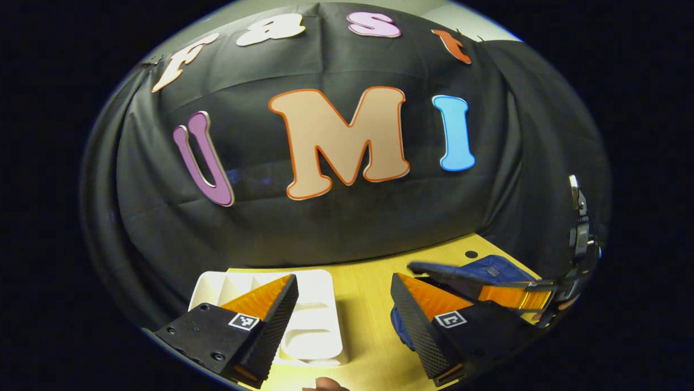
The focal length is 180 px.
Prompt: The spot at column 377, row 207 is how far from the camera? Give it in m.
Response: Its depth is about 0.492 m.

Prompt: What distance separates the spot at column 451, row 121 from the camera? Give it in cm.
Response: Approximately 43.7 cm.

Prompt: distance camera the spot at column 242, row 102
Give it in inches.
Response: Its depth is about 12.6 in.

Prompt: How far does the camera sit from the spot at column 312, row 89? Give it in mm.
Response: About 341 mm.

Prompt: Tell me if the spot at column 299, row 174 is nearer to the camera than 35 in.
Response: yes

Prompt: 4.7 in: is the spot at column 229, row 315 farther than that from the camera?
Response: no

